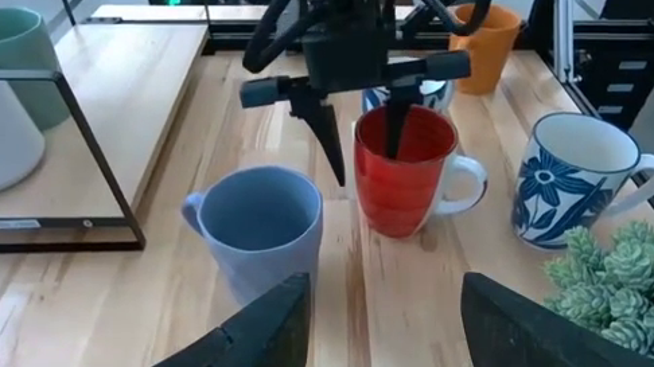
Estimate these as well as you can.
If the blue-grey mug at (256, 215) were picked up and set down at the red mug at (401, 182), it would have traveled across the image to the right.
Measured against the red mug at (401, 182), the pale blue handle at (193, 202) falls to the left in the image.
